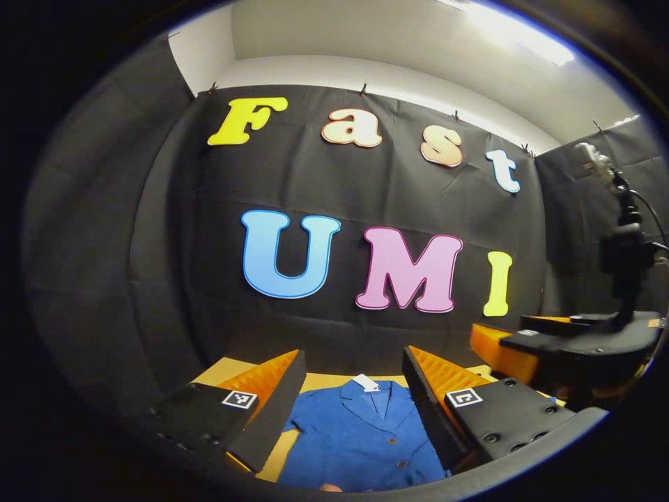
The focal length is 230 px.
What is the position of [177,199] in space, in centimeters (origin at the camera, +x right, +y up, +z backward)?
(-68.5, 25.2, -76.9)

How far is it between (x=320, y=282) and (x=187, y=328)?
0.652 m

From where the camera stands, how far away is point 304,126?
32.21 inches

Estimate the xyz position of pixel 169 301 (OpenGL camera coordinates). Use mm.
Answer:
(-700, -234, -730)

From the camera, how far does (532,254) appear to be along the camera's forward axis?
2.759 feet

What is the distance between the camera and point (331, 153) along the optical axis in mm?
814

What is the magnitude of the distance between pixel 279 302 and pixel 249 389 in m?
0.701

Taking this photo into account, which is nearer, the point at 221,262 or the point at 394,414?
the point at 394,414

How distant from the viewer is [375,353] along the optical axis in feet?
2.472

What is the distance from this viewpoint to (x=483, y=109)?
3.400 ft

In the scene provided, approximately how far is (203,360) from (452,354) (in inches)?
43.42

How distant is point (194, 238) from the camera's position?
768 millimetres

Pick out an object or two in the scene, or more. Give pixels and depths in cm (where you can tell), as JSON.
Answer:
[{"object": "white label", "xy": [365, 382], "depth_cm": 66.2}, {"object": "wooden table", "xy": [223, 368], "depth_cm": 63.4}, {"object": "blue button-front jacket", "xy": [359, 439]}]

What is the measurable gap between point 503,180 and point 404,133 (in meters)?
0.629

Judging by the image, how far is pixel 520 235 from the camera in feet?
2.787

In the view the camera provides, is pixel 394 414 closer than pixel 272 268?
Yes

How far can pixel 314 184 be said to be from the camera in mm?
787
